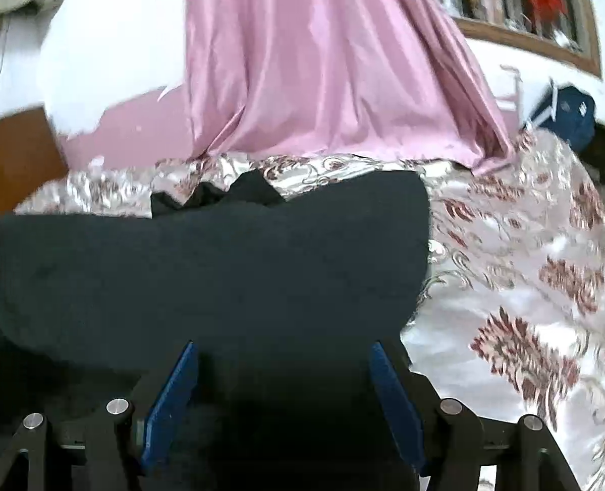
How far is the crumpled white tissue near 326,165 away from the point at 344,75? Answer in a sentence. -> I don't see a crumpled white tissue.
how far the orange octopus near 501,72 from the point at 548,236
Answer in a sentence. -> No orange octopus in view, so I can't say.
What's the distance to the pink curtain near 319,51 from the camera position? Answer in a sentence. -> Seen from the camera, the pink curtain near 319,51 lies at a depth of 93.1 centimetres.
